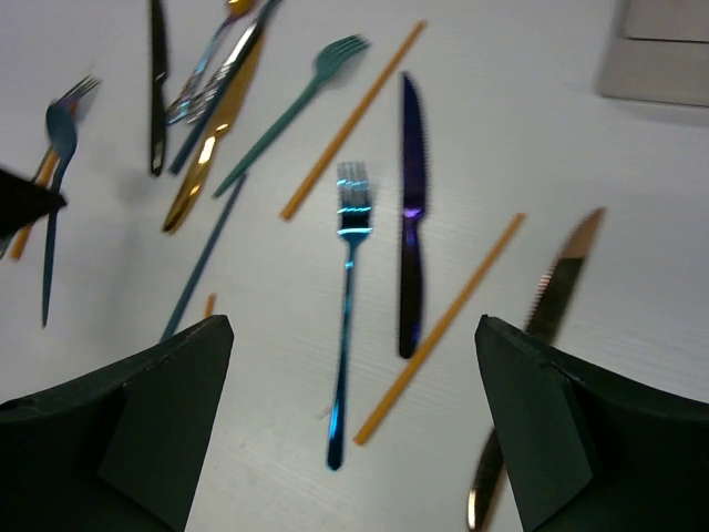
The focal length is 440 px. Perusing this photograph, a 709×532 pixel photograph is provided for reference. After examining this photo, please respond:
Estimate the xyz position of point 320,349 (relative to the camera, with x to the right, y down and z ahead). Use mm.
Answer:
(-21, 61, 313)

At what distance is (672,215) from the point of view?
26.0 cm

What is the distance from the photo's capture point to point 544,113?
0.296m

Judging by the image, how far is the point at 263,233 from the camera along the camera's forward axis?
1.133 ft

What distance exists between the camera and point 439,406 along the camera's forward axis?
0.922 feet

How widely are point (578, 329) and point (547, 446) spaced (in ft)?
0.650

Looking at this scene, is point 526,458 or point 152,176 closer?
point 526,458

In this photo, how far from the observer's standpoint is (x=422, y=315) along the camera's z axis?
0.294m

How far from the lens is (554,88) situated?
0.974 feet

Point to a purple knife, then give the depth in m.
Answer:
(411, 256), 0.304 m

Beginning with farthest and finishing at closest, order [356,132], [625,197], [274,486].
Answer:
[356,132] → [274,486] → [625,197]

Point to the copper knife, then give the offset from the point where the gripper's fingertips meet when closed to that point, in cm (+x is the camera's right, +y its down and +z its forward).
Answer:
(553, 299), offset (12.7, 0.1, 12.3)

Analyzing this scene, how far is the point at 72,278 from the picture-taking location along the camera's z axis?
39.8 centimetres

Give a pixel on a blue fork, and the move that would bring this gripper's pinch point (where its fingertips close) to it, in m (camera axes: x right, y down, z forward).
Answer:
(345, 299), offset (-0.004, 0.005, 0.165)

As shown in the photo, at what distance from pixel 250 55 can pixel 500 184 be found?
244 mm

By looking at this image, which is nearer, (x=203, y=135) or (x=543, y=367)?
(x=543, y=367)

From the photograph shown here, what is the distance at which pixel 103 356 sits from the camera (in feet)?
1.215

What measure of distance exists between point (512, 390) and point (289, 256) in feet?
0.792

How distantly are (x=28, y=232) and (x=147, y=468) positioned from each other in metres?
0.443

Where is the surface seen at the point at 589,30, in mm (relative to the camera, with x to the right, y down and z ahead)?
(164, -161, 296)
